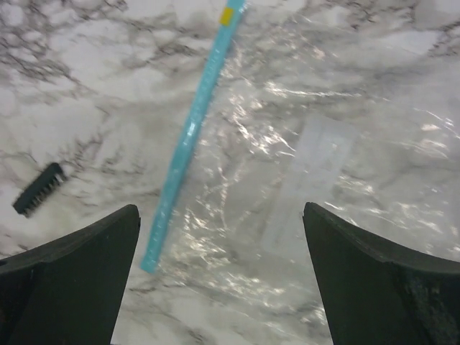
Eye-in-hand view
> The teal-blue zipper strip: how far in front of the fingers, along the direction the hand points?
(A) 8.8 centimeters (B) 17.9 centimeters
(B) 17.9 centimeters
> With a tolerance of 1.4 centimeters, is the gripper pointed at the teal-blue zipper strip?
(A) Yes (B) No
(B) No
